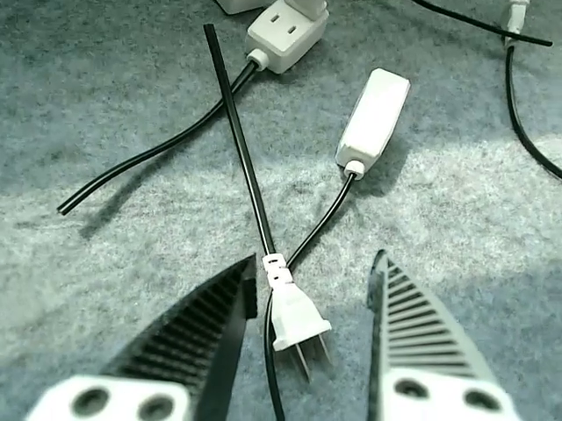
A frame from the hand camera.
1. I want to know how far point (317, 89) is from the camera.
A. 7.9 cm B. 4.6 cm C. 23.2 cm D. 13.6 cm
C
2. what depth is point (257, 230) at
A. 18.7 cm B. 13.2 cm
A
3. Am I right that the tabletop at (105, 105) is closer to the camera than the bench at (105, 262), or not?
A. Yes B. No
B
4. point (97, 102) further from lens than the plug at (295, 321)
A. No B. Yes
B
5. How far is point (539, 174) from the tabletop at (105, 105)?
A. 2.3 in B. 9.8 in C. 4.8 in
B
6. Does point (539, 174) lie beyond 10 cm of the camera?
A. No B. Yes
B
